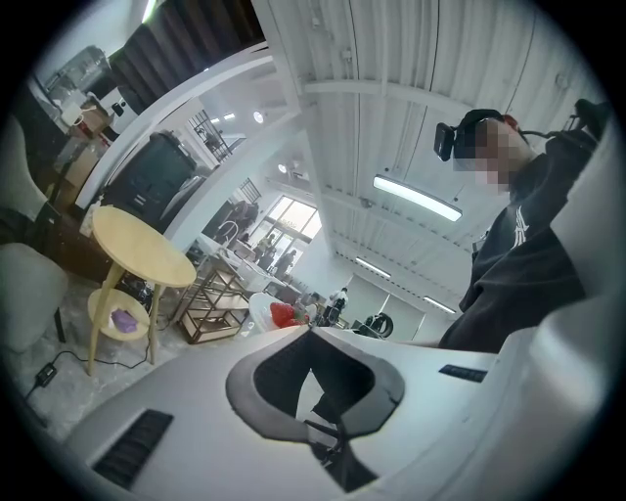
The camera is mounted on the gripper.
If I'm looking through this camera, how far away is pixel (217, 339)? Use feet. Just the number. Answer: 3.9
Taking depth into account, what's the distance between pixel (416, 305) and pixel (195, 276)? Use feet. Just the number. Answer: 18.3
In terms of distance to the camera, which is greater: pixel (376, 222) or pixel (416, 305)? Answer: pixel (416, 305)
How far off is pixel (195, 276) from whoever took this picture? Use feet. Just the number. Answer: 2.1
